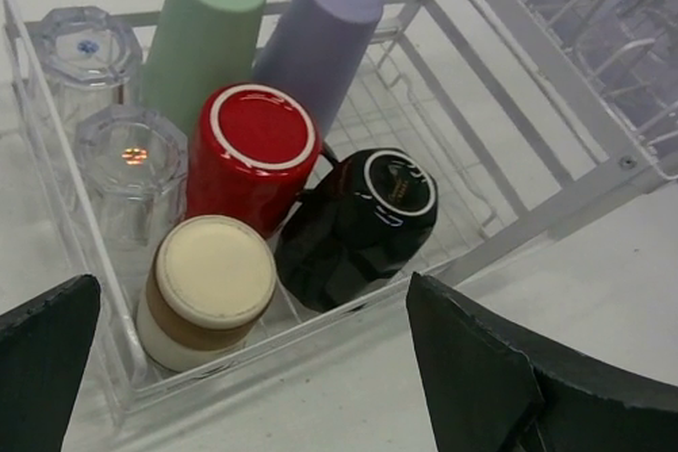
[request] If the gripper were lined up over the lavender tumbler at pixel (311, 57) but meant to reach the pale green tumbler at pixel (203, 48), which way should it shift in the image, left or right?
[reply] left
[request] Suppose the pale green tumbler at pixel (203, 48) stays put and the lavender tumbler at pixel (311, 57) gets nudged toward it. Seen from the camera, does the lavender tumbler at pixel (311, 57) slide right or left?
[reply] left
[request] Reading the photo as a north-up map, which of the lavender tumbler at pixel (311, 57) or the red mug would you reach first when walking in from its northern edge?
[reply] the lavender tumbler
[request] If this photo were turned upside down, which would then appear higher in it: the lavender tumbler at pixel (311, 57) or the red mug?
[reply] the red mug
